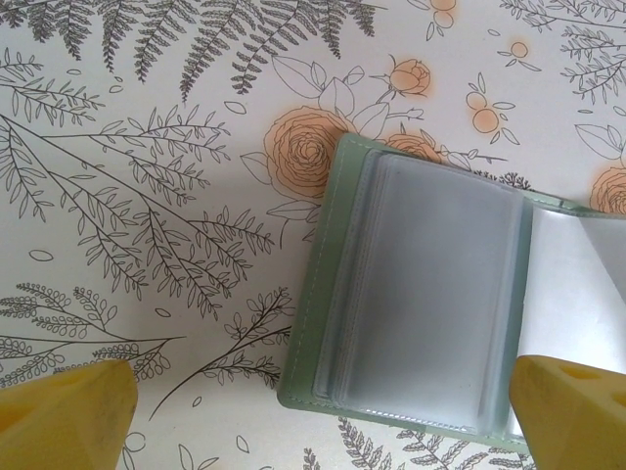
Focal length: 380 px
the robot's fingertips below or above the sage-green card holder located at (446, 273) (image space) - below
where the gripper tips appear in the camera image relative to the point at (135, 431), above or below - above
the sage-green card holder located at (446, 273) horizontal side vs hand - right
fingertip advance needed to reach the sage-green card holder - 55mm
